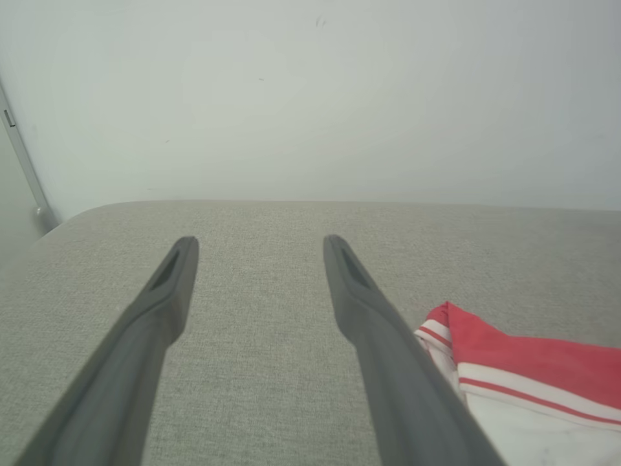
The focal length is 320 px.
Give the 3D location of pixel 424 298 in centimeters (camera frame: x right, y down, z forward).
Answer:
(10.0, 5.8, 29.8)

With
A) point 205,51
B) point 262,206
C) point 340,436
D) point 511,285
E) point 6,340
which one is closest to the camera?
point 340,436

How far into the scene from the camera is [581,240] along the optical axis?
1.317ft

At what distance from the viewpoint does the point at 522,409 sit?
211 millimetres

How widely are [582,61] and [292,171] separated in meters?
0.553

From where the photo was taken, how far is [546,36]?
21.84 inches

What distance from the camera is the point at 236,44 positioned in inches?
21.72

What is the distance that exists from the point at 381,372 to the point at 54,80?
2.650ft

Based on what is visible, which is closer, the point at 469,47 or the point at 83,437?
the point at 83,437

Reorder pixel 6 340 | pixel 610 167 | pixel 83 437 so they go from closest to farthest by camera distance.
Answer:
pixel 83 437 < pixel 6 340 < pixel 610 167

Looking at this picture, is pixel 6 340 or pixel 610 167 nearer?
pixel 6 340

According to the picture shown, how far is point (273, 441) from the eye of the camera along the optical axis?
193 millimetres

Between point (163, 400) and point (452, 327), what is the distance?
0.217 metres

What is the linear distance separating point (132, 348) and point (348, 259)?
0.196 feet

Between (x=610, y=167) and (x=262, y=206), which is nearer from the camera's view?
(x=262, y=206)

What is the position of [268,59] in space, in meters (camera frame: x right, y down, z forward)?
(-0.077, -0.319, 0.564)

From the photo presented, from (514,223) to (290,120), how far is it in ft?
1.352

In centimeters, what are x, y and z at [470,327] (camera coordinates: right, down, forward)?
(12.1, 7.2, 25.7)

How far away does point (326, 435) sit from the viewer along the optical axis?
0.652 ft

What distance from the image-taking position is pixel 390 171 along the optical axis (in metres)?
0.673

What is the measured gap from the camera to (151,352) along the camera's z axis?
0.230ft

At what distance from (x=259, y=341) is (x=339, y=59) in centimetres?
51.8

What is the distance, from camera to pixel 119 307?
0.273m
